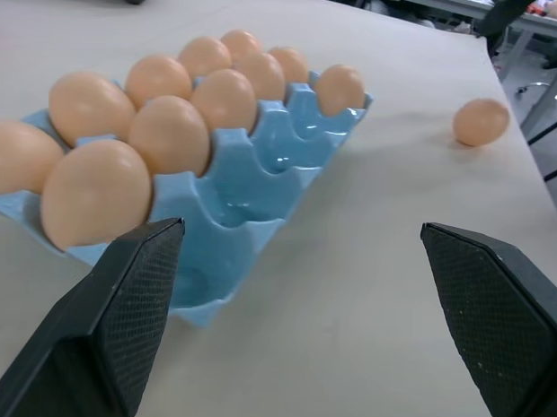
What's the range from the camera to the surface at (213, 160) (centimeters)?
16.9 centimeters
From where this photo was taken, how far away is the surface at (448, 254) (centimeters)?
8.9 centimeters
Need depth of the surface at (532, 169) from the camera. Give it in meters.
0.281 meters
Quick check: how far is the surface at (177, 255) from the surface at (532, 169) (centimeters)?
29.8 centimeters
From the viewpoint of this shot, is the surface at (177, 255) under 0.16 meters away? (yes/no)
yes
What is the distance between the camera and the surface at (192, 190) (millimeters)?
146 millimeters
